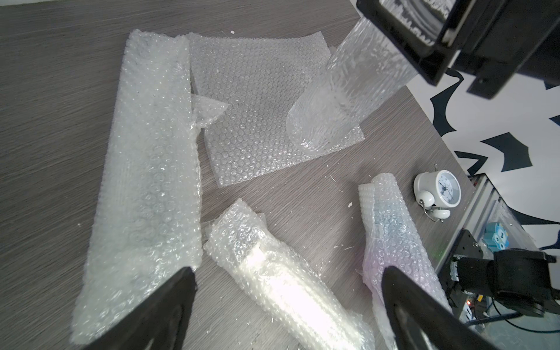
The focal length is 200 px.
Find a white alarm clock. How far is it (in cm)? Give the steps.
Location: (436, 186)
Opposite edges: (416, 198), (460, 192)
Span in the image = sqrt((460 - 416)**2 + (198 - 192)**2) = 44 px
Physical span ~ 9.6 cm
Depth = focal length * physical span / span in the image = 200 * 9.6 / 44 = 43.6 cm
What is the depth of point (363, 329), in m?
0.258
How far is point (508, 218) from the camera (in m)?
0.542
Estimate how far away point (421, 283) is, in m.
0.268
